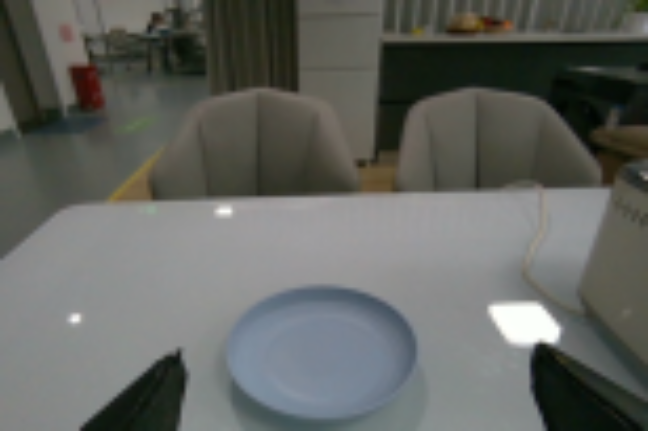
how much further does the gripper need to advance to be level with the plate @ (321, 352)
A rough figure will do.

28 cm

